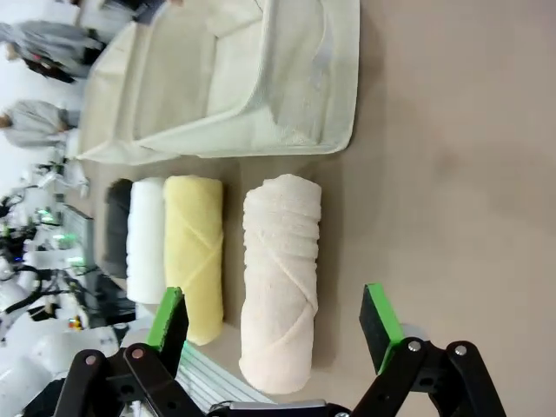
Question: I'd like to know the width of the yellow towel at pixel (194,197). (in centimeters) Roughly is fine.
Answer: My estimate is 8 centimeters.

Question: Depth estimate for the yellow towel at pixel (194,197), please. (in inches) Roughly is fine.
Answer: About 15 inches.

